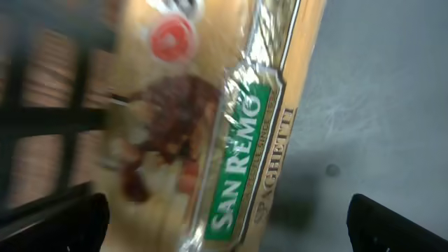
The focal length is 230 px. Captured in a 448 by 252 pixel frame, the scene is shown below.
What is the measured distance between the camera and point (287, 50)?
9.7cm

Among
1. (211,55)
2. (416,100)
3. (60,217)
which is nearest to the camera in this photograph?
(60,217)

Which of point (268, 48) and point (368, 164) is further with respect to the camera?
point (368, 164)

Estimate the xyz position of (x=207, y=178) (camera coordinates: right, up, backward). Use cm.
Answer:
(-0.8, -2.2, -9.7)

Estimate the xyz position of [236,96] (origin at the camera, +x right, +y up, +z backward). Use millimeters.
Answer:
(5, 13, -94)

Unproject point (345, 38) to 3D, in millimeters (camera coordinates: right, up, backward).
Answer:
(63, 45, -117)

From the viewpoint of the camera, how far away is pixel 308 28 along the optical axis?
10.0 centimetres

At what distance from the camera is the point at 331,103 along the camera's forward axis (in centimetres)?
12.1

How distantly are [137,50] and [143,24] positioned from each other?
1.1 centimetres

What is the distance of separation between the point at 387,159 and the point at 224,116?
0.094 metres

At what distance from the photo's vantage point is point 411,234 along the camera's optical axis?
64mm

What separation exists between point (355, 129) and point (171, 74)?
9.9 centimetres

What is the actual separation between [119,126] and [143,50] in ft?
0.117

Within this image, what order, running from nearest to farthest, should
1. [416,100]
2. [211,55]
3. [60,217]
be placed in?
1. [60,217]
2. [211,55]
3. [416,100]

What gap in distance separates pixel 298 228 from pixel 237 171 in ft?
0.210

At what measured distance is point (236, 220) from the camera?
0.327ft

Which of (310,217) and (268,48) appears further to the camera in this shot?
(310,217)

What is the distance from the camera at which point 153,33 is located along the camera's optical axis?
3.85 inches

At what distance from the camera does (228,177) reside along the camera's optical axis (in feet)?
0.316

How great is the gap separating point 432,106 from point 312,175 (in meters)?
0.070

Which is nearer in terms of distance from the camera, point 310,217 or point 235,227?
point 235,227

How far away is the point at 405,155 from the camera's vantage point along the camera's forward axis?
0.392ft

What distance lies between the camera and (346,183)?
4.91 inches
